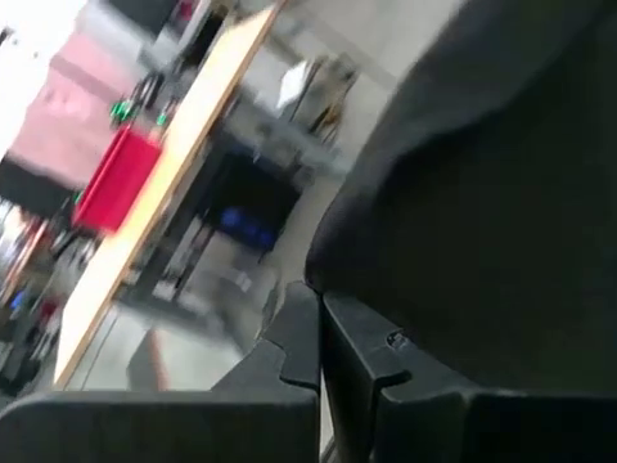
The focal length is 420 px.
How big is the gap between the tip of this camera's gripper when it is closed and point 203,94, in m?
1.993

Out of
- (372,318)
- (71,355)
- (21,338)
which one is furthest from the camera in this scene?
(21,338)

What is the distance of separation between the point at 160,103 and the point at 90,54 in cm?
78.2

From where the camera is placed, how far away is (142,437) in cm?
3.5

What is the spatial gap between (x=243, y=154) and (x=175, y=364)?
1.573 meters

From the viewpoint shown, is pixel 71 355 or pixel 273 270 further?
pixel 273 270

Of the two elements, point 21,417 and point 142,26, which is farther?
point 142,26

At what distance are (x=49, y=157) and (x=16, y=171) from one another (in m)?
0.330

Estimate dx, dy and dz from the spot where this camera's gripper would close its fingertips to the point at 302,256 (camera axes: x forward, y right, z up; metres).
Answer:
(2.285, -0.040, -0.124)

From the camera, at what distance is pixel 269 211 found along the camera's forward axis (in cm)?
269.1

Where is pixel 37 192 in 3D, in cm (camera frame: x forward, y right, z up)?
(267.7, -183.5, 26.6)

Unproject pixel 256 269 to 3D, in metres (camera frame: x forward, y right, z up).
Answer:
(2.726, -0.347, -0.251)

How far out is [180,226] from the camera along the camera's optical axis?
2692 millimetres

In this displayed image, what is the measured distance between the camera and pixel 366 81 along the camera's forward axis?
8.638 ft

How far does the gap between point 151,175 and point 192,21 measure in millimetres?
1004

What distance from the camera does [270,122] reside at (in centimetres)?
212.6

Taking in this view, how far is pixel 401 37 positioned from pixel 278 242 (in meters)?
1.440

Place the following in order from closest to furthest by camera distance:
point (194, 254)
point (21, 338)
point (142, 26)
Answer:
point (142, 26), point (194, 254), point (21, 338)

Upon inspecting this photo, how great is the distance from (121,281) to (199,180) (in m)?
0.988

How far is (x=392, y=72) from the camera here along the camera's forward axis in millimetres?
2423

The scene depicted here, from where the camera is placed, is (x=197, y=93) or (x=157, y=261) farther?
(x=157, y=261)

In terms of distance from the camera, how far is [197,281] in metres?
3.177

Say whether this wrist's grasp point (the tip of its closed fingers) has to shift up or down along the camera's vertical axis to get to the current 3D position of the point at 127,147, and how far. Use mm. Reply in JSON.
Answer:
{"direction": "up", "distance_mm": 447}

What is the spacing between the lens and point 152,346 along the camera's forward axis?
335.6cm

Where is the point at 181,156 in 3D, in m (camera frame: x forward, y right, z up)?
(1.750, -0.544, 0.322)

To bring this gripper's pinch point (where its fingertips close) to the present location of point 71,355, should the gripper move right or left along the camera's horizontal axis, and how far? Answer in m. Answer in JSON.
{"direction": "left", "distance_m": 1.064}

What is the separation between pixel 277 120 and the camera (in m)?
2.134
